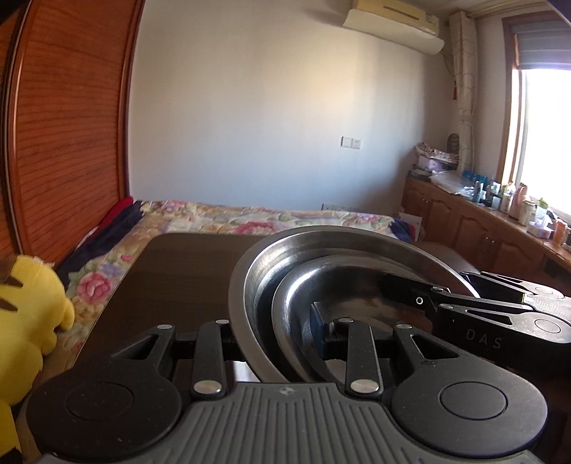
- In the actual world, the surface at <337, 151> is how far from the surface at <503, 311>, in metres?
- Estimated: 2.17 m.
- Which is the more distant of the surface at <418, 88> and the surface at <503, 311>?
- The surface at <418, 88>.
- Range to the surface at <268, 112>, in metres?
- The depth is 1.92 m.
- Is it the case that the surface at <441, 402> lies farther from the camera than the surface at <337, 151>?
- no
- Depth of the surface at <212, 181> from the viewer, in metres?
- It's 2.10 m away.
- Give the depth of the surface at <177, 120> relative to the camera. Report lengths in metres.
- The depth is 1.84 m.
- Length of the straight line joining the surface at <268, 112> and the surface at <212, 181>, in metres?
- It's about 0.73 m.
